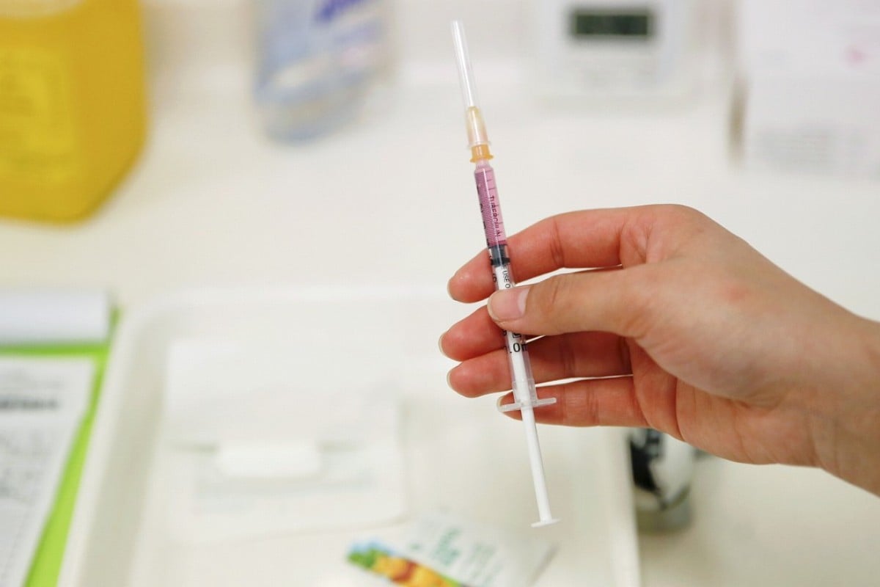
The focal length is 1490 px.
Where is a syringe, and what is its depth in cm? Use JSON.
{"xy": [501, 270], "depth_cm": 47.4}
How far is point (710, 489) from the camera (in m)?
0.529
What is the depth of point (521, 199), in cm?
63.6
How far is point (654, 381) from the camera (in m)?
0.486
